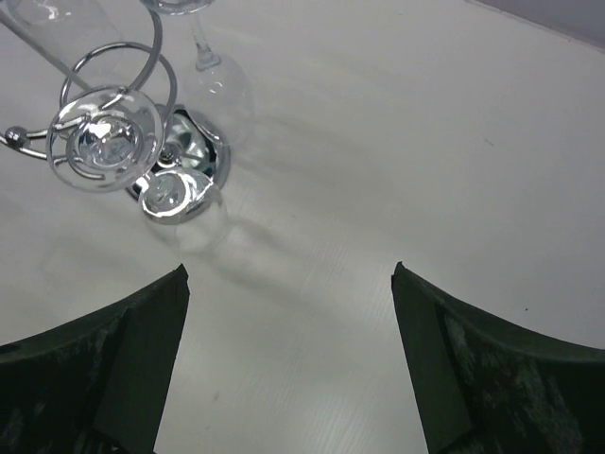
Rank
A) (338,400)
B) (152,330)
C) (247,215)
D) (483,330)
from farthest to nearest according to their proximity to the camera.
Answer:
(247,215), (338,400), (152,330), (483,330)

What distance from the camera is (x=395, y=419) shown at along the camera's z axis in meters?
0.418

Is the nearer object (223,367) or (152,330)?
(152,330)

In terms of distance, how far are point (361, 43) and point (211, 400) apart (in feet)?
1.641

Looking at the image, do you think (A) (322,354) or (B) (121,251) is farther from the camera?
(B) (121,251)

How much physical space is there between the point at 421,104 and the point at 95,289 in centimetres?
48.3

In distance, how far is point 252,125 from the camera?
0.496 m

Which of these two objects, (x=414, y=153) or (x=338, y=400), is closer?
(x=338, y=400)

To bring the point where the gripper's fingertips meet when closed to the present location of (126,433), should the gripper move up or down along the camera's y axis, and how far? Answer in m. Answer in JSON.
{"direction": "down", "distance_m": 0.034}

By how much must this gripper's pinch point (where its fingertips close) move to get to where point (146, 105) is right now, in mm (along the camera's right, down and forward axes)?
(-90, -95, 75)

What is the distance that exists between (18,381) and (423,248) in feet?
1.431

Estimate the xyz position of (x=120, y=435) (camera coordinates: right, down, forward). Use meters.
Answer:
(-0.047, 0.053, 0.094)

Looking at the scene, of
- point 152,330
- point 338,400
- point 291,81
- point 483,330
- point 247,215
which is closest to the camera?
point 483,330

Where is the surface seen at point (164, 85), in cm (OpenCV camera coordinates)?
(-19.7, -20.0, 51.5)

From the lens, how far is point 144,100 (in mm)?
224

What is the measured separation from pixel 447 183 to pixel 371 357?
234 mm

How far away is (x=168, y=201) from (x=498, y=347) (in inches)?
18.26

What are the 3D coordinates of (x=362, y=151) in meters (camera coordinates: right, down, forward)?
(0.074, -0.100, 0.480)

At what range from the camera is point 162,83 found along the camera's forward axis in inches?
20.30

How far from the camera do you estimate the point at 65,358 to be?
0.073 metres

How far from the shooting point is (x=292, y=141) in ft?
1.603

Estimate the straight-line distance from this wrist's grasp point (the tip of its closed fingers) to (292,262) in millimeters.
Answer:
310

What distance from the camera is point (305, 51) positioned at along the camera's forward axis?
20.18 inches

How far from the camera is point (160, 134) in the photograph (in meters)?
0.224

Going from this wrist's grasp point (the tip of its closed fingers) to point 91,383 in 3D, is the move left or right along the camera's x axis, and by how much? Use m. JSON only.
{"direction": "left", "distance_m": 0.041}

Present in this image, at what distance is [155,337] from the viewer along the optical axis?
4.56 inches

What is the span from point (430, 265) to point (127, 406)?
1.322ft
